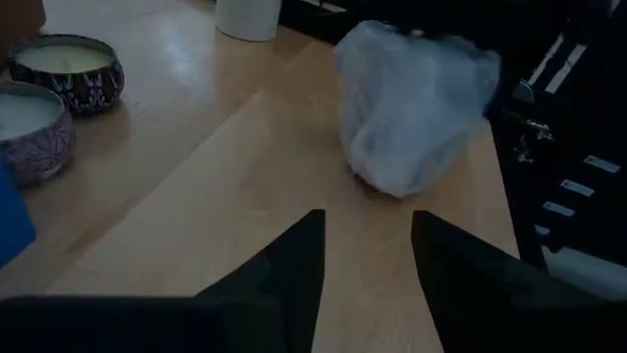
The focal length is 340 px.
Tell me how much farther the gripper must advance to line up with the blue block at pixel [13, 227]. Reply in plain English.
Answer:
Depth-wise, along the approach, the blue block at pixel [13, 227] lies in front of the fingers by 37 millimetres.
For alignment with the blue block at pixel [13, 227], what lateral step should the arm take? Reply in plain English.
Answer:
To line the gripper up with the blue block at pixel [13, 227], it needs to move 156 millimetres to the left.
